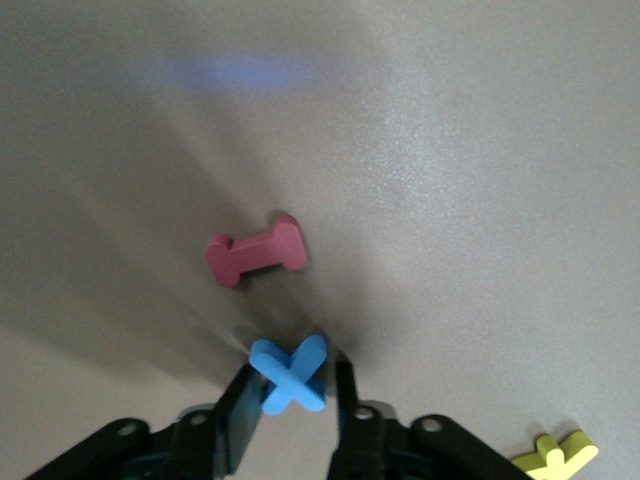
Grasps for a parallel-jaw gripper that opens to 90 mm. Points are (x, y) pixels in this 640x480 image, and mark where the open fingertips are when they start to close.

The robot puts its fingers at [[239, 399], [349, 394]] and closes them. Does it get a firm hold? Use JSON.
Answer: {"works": true}

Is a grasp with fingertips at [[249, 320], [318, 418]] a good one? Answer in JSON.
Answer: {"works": true}

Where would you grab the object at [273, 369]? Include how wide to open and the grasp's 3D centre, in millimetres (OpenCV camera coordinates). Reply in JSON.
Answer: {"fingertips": [[227, 376], [355, 365]], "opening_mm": 48, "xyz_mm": [-12, 49, 147]}

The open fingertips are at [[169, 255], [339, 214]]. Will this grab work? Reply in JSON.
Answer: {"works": true}

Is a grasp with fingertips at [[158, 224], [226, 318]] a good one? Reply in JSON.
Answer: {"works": false, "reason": "slips"}

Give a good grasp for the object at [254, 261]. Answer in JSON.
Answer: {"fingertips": [[180, 282], [338, 212]]}

